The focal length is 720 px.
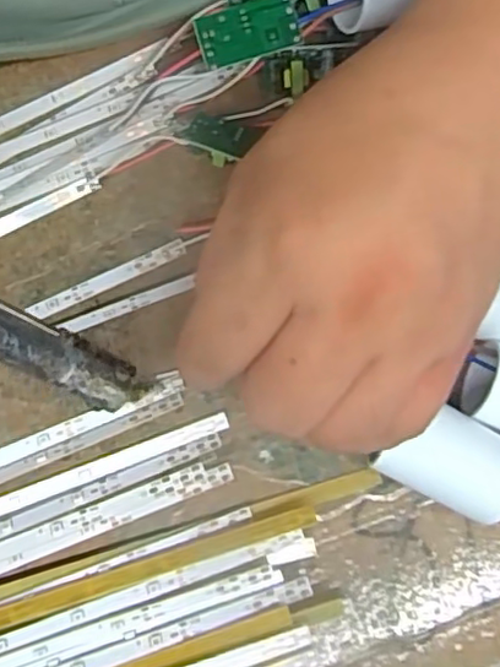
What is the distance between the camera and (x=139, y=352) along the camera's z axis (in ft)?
0.839

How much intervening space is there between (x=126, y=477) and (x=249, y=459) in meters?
0.043

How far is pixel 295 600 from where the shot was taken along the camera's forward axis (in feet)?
0.792

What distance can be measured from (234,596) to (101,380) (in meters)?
0.085

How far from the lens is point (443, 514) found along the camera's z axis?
0.260 metres

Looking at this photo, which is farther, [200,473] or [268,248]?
[200,473]

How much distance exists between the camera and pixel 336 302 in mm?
181

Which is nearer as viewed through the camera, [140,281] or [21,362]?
[21,362]

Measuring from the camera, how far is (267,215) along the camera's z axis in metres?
0.181

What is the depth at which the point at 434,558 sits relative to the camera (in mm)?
259

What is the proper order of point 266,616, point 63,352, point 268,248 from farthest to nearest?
point 266,616 > point 63,352 > point 268,248

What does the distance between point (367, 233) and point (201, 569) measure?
128 millimetres

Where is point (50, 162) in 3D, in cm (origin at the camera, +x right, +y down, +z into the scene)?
(-7.4, -6.4, 25.6)

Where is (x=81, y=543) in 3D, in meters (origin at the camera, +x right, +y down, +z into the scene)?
(-0.057, 0.070, 0.245)

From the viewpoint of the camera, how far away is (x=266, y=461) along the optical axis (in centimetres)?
25.7

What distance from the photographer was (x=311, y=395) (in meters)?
0.193

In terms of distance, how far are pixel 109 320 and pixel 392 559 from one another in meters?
0.127

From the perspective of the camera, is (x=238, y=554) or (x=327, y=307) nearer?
(x=327, y=307)

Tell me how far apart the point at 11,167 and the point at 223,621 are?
6.78 inches

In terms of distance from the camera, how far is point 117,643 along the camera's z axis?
23.4 centimetres

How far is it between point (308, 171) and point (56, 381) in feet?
0.305

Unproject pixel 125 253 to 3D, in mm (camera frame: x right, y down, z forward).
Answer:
(-46, -30, 260)

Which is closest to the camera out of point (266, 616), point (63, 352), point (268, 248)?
point (268, 248)
